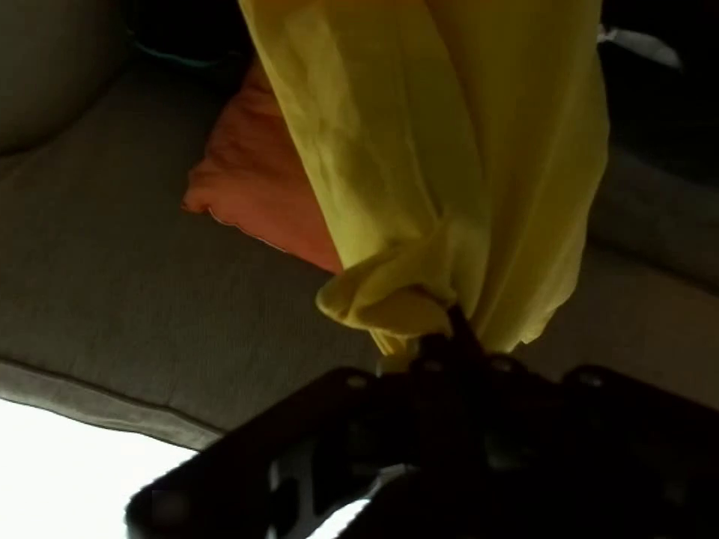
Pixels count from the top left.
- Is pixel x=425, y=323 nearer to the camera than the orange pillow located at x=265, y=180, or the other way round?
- Pixel x=425, y=323
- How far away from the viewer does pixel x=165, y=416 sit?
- 67 centimeters
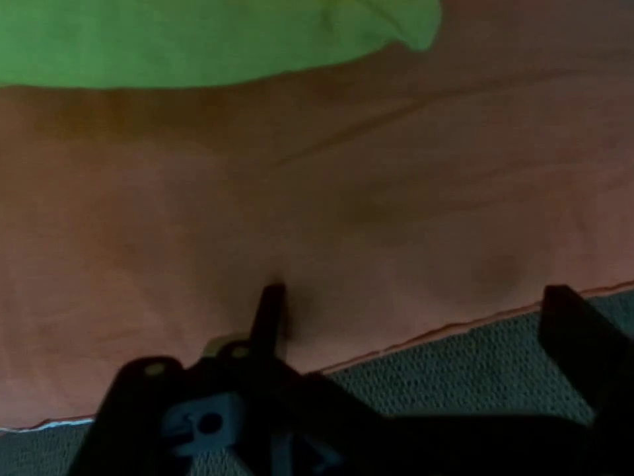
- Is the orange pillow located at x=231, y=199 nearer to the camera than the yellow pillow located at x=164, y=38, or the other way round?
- The yellow pillow
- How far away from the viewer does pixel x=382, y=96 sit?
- 15 centimeters
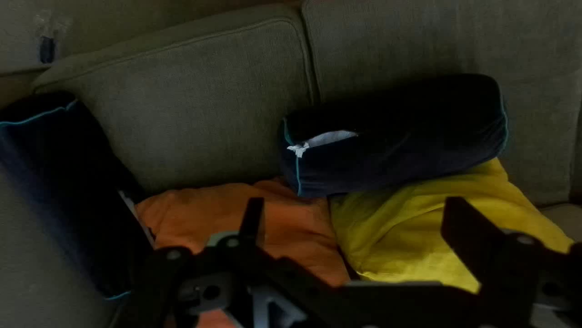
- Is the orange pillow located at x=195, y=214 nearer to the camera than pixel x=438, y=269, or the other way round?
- Pixel x=438, y=269
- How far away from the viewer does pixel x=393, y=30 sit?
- 63 centimeters
